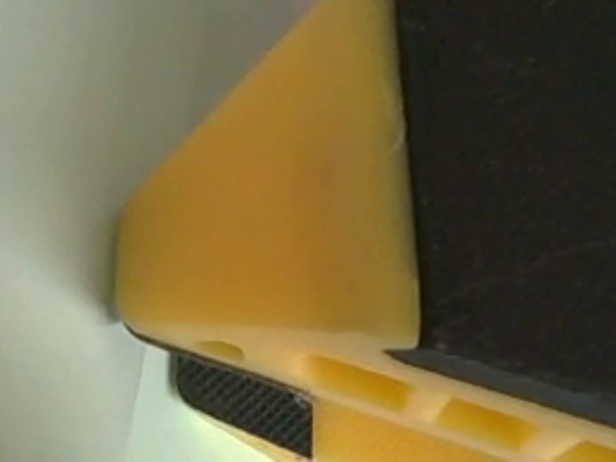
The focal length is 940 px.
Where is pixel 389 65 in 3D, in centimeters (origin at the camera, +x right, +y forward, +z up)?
(0.6, 8.2, 1.4)

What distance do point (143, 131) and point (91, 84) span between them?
11mm

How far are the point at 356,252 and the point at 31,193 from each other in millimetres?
58

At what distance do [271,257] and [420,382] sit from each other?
0.017 metres

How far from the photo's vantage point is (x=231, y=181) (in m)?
0.091

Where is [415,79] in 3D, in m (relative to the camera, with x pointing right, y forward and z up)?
(0.008, 0.080, 0.012)

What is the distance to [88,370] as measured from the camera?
0.397 feet

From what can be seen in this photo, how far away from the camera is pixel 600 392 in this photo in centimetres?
7.0

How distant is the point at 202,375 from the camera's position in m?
0.135

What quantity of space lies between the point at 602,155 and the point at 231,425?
0.249 feet

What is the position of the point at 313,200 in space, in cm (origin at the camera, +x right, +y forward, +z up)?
(0.0, 8.1, 0.2)

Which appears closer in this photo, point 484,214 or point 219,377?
point 484,214

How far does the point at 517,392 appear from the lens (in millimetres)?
74

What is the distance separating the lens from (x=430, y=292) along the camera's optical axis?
0.241 feet

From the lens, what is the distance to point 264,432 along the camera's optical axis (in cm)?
13.5

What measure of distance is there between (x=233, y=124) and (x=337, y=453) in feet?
0.198

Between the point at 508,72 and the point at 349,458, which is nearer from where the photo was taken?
the point at 508,72

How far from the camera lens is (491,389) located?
7.6cm

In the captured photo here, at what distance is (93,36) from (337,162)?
6.6 cm

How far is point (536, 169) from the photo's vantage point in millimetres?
76

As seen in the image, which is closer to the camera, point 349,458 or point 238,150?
point 238,150
